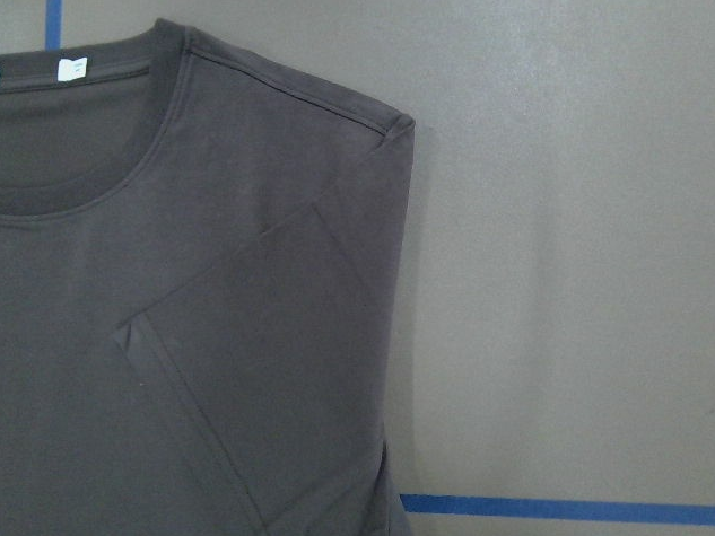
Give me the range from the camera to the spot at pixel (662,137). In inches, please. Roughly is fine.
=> 11 inches
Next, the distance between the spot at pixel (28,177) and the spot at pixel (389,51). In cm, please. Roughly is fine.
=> 23 centimetres
